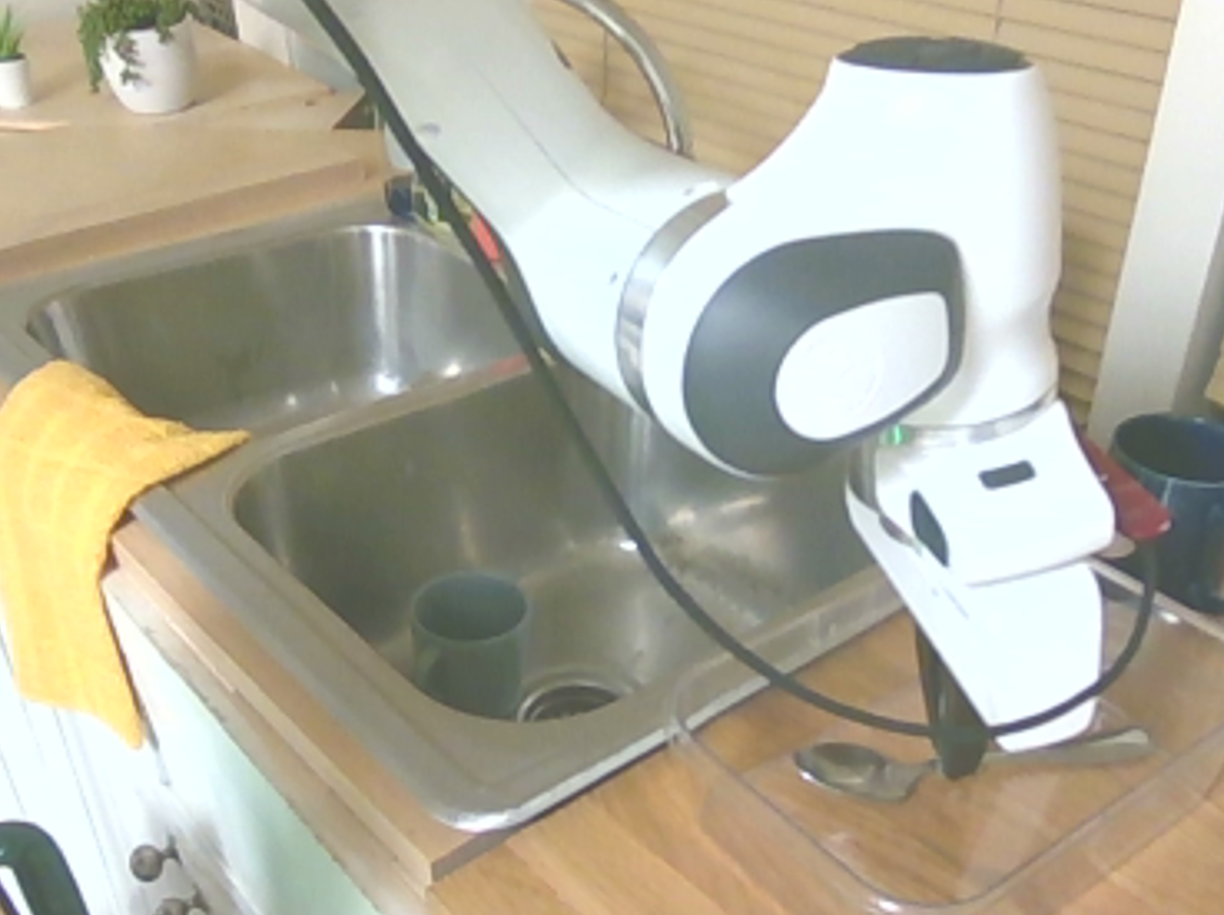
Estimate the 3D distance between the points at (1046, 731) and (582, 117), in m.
0.29
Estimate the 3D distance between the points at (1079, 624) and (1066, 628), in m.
0.005
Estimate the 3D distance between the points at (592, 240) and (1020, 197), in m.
0.15
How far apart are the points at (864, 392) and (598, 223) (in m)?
0.12
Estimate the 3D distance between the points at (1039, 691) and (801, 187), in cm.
20.8
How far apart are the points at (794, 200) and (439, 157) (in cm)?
13.3
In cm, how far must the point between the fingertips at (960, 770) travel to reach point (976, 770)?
1.1
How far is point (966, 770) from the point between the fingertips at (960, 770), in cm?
1.1
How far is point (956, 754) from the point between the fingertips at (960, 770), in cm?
2.5
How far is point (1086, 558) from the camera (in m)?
0.48
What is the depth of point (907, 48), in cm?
44.2
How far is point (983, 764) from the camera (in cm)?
64.0
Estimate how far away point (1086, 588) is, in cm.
48.8
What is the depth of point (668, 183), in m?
0.48
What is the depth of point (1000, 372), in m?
0.49
